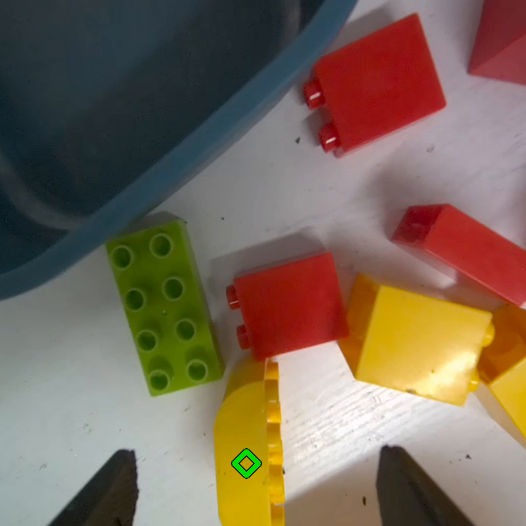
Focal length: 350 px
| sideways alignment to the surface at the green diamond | left 0.5 cm |
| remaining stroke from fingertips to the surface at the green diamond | 1.8 cm |
